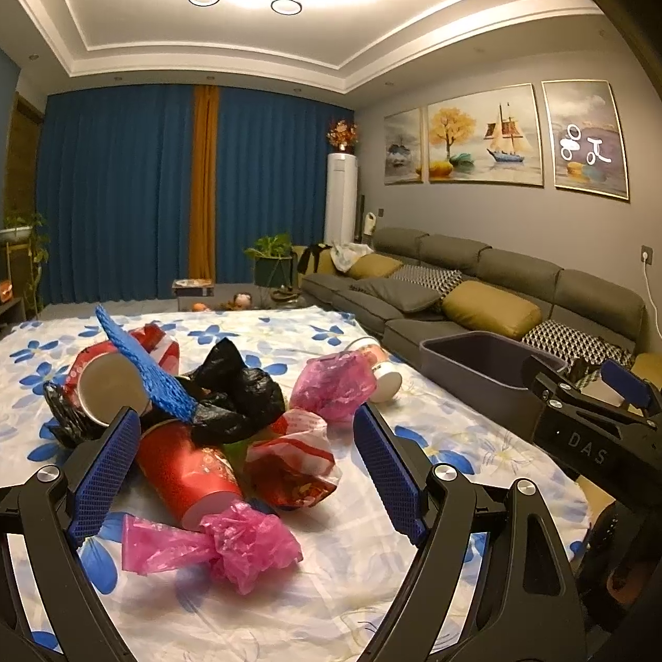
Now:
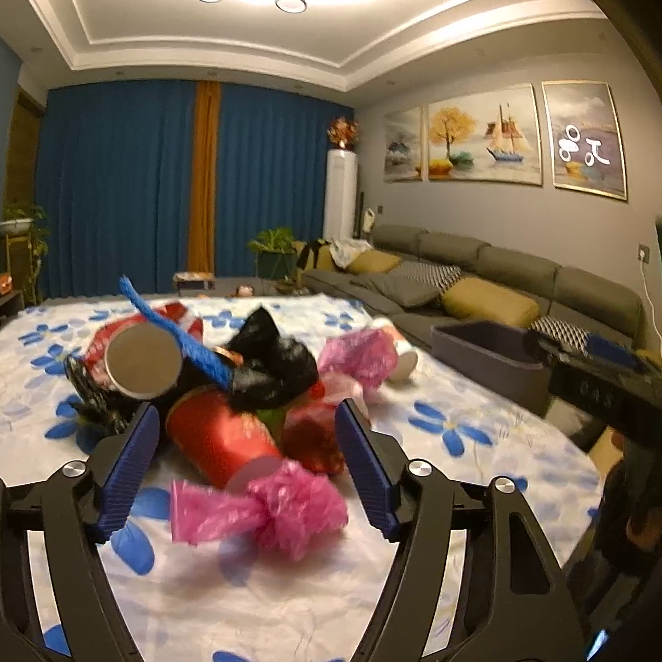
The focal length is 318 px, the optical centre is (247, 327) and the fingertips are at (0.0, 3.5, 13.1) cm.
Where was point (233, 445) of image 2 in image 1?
[191, 479]
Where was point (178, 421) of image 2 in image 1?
[145, 449]
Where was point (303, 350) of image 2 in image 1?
[268, 383]
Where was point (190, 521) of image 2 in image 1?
[140, 553]
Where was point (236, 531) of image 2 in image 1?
[185, 563]
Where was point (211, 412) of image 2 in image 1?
[173, 444]
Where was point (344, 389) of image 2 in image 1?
[306, 427]
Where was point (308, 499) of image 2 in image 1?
[254, 540]
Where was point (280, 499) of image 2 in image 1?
[225, 538]
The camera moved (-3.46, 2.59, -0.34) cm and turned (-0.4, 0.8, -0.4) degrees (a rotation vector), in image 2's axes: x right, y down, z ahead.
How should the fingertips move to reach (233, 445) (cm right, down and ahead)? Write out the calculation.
Same point in image 1: (191, 479)
Lens distortion: too large to triangulate
Depth ≈ 20.9 cm
Right of the camera ≈ -1.0 cm
Down from the camera ≈ 8.1 cm
Offset = (right, down, depth) − fingertips = (-1.0, 8.1, 20.9) − (0.0, 3.5, 13.1) = (-1.0, 4.6, 7.8) cm
Would closing now pinch that exact spot? no
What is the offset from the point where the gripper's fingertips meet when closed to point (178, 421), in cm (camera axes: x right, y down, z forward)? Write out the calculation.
Same point in image 1: (145, 449)
Lens distortion: too large to triangulate
Depth ≈ 24.1 cm
Right of the camera ≈ -5.5 cm
Down from the camera ≈ 7.4 cm
Offset = (right, down, depth) − fingertips = (-5.5, 7.4, 24.1) − (0.0, 3.5, 13.1) = (-5.5, 3.9, 11.0) cm
Would closing now pinch that exact spot? no
